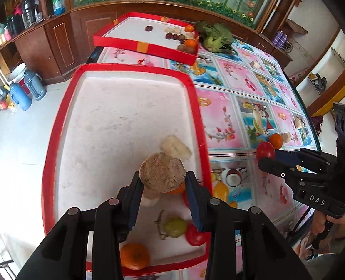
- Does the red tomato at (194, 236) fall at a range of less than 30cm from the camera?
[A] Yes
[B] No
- A
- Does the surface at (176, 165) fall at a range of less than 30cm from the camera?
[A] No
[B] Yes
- B
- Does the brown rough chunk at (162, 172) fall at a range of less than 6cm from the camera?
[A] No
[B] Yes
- A
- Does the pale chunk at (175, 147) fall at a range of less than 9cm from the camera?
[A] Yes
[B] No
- B
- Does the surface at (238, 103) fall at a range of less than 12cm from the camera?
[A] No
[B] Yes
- A
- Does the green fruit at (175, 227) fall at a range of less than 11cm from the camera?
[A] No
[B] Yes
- A
